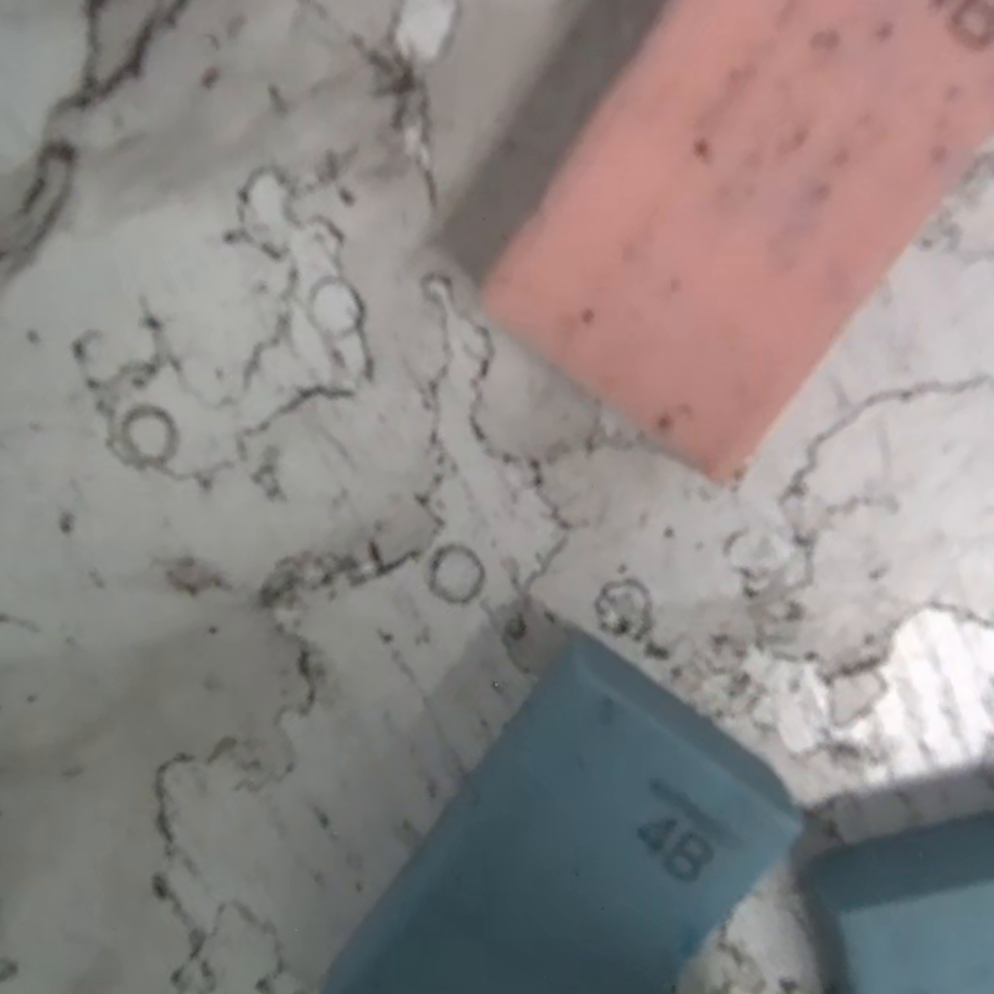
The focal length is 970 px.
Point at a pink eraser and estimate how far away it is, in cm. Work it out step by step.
Location: (867, 10)
Opposite edges: (661, 14), (937, 204)
Apparent size = √((937 − 661)² + (204 − 14)²) = 335 px
Real size ≈ 2.3 cm
Depth = focal length × real size / apparent size = 970 × 2.3 / 335 = 6.7 cm
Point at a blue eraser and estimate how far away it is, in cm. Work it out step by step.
Location: (618, 821)
Opposite edges: (440, 820), (670, 990)
Apparent size = √((670 − 440)² + (990 − 820)²) = 286 px
Real size ≈ 2.6 cm
Depth = focal length × real size / apparent size = 970 × 2.6 / 286 = 8.8 cm
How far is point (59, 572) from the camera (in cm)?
8.9
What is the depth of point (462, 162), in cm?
7.8
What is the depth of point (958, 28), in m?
0.066
